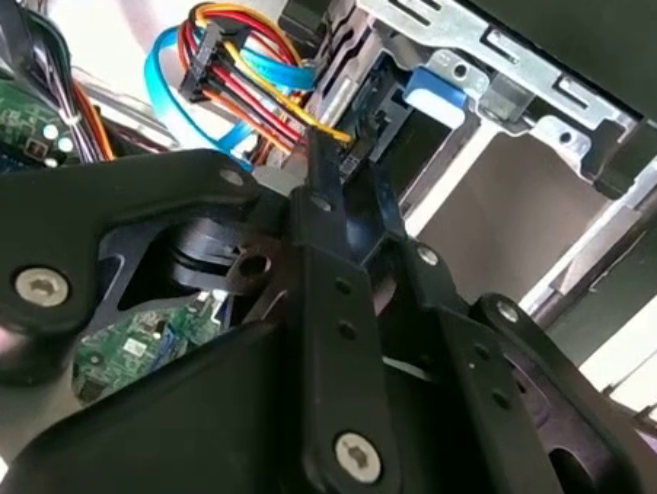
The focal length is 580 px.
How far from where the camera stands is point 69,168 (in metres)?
0.088

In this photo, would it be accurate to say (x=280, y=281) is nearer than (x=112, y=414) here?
No

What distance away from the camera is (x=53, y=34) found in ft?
0.748

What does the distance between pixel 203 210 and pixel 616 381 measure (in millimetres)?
415

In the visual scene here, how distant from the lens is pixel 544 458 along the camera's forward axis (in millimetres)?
81

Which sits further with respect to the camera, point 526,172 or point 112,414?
point 526,172

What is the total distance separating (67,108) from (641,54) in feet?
0.688

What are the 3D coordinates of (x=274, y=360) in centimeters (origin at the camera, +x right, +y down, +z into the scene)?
(-0.8, 1.6, 8.4)

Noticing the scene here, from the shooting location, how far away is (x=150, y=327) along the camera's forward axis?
1.227 ft

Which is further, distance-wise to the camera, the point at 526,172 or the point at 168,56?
the point at 168,56

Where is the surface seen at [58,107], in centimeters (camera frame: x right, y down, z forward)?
(-11.8, -6.1, 24.3)

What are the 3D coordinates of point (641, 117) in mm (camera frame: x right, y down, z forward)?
(79, -33, 147)

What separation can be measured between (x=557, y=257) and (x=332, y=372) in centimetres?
12.3

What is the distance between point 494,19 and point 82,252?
0.345 ft

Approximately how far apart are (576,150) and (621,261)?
0.108 feet

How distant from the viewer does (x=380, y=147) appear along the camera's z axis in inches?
6.58

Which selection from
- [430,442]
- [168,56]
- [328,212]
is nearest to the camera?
[430,442]

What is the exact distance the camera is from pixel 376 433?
0.071 meters

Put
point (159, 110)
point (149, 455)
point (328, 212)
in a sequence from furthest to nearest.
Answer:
point (159, 110), point (328, 212), point (149, 455)

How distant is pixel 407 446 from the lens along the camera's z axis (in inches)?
3.19

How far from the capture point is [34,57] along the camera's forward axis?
217 millimetres

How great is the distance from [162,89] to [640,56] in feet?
0.393

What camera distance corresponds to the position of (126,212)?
0.086 metres
